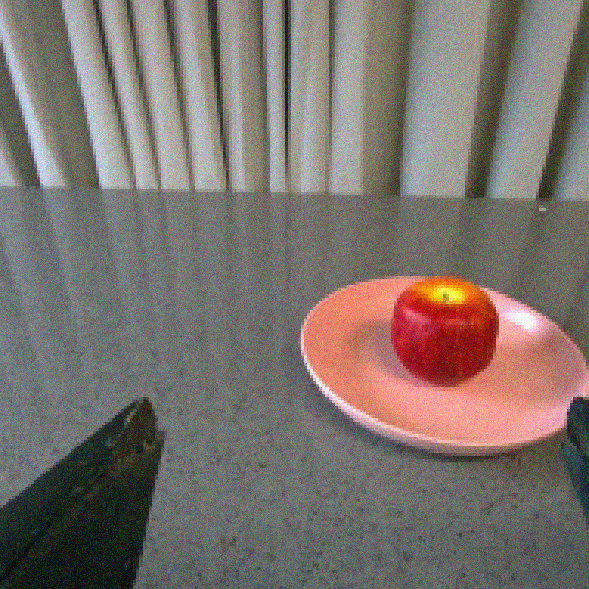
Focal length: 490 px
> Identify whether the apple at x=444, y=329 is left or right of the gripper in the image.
right
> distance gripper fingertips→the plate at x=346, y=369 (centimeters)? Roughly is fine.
25 cm
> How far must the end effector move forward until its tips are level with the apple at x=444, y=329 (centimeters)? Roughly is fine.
18 cm
